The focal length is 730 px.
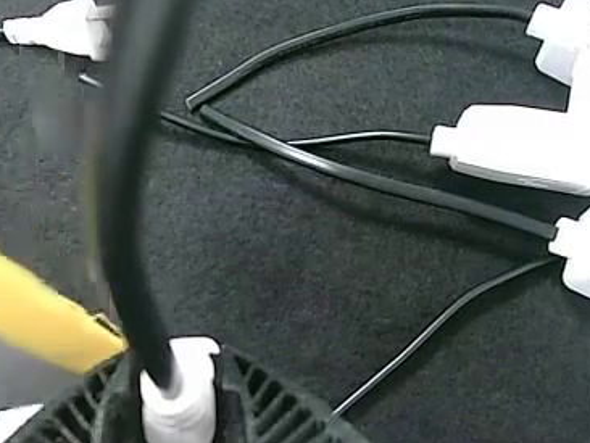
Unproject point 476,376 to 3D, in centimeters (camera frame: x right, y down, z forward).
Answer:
(5.5, 4.8, 22.8)

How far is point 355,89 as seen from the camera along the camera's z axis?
0.27 m

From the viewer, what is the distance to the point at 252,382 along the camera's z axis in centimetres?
12.7

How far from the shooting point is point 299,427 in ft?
0.36

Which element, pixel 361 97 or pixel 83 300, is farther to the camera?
pixel 361 97

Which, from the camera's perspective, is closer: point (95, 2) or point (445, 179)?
point (445, 179)

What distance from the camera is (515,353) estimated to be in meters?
0.23

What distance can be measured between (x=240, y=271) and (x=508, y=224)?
0.09 meters

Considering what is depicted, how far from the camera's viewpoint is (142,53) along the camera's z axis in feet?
0.25

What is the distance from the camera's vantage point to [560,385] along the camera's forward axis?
227mm

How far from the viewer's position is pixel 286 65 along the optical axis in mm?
277

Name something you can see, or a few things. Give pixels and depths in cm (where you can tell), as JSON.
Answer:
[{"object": "black cord", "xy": [144, 139]}, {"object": "small white two-prong plug", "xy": [178, 435], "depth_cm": 12.6}]

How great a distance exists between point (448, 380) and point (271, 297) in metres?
0.06

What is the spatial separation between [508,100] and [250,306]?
0.386 feet

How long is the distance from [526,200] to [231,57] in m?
0.12

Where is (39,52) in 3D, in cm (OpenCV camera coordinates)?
(-9.8, -6.5, 28.0)

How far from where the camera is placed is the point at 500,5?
0.942 feet

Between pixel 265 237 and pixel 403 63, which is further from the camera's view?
pixel 403 63
